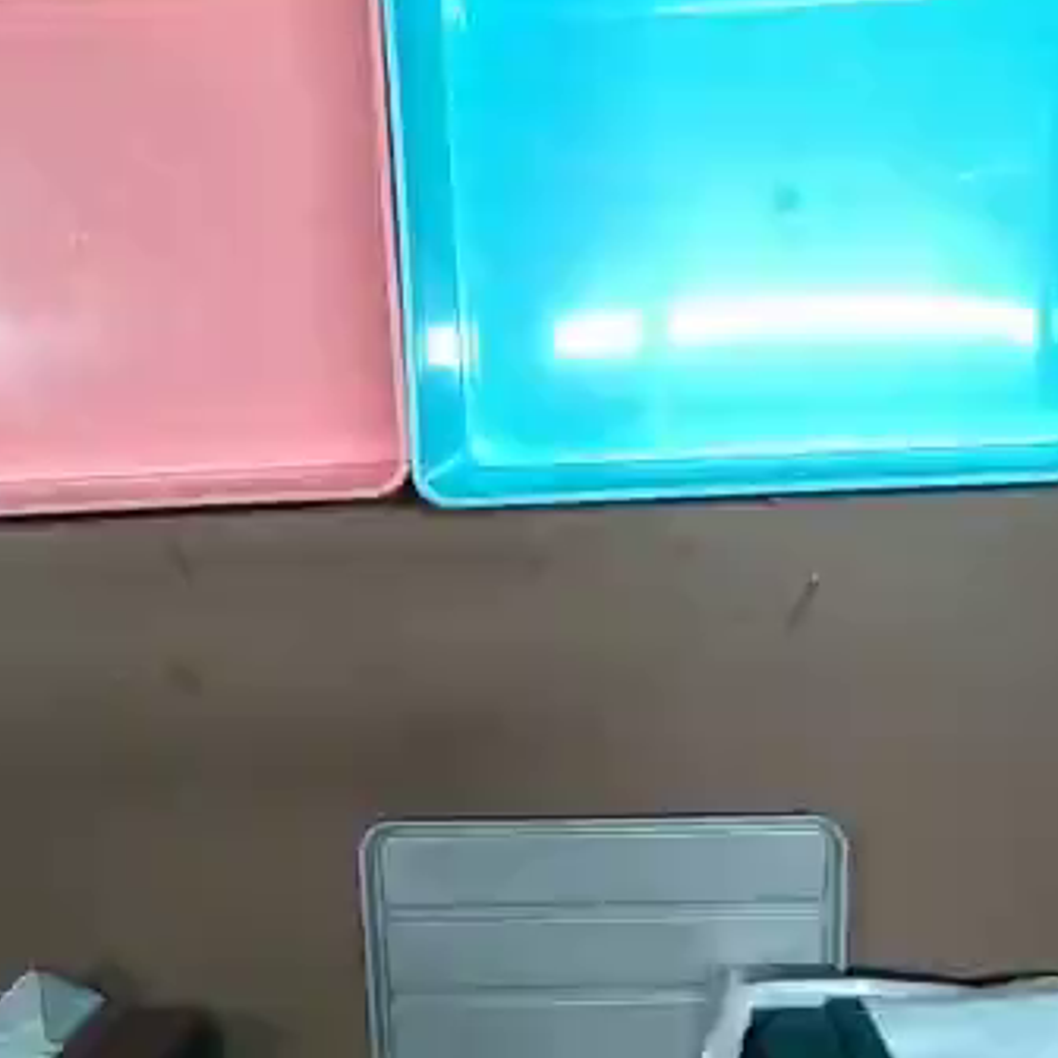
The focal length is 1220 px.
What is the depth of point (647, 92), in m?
0.536
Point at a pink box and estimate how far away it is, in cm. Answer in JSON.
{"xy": [67, 228], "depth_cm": 55.4}
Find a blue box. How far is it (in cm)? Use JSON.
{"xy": [791, 196], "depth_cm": 54.2}
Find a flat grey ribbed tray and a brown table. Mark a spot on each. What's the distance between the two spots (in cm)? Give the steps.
Flat grey ribbed tray: at (602, 936), depth ≈ 60.6 cm
Brown table: at (492, 669), depth ≈ 58.5 cm
Difference in the image plane ≈ 14.4 cm
Depth difference = 60.6 - 58.5 = 2.1 cm
Total distance = √(difference in the image plane² + depth difference²) = √(14.4² + 2.1²) = 14.6 cm
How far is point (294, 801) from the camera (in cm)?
60.0
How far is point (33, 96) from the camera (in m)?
0.544
